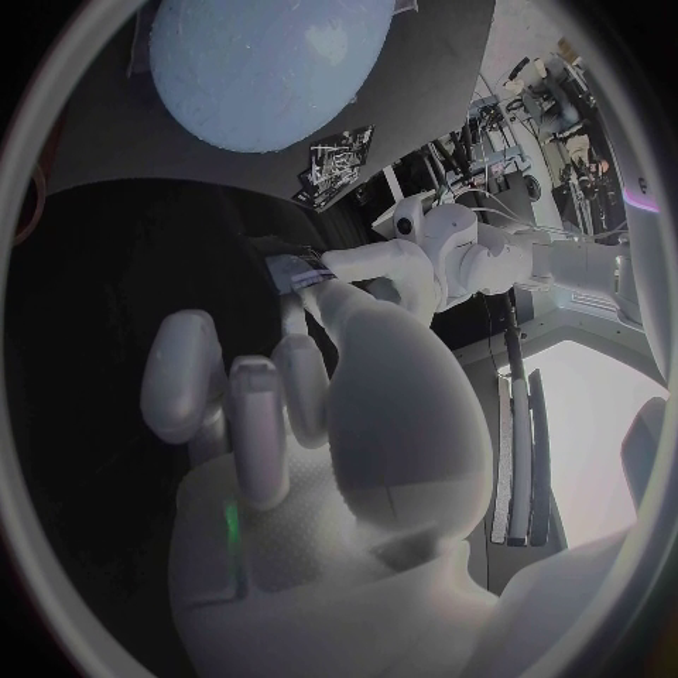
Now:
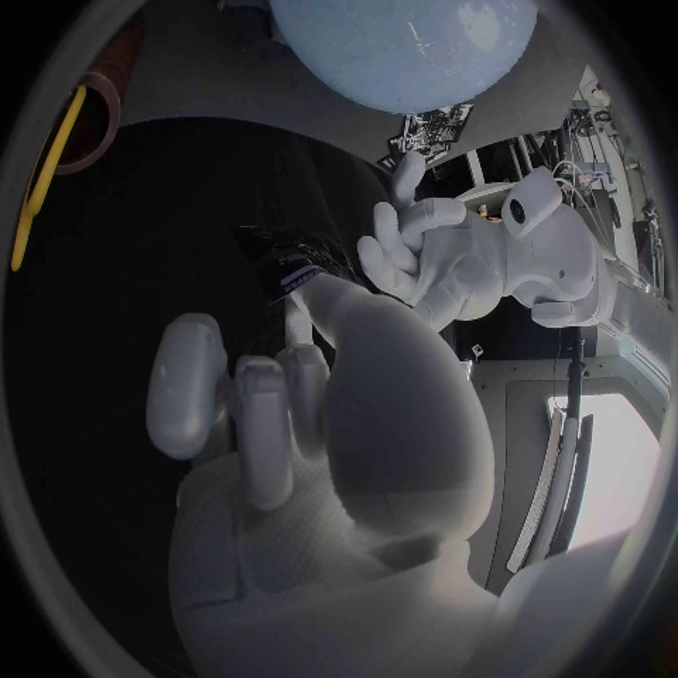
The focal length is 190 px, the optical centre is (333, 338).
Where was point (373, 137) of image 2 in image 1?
[284, 175]
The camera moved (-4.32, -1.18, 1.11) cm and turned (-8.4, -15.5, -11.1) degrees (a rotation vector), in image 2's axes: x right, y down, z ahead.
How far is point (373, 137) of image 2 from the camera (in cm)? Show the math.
In image 1: (284, 175)
Lens distortion: too large to triangulate
Depth by eye: about 34.2 cm
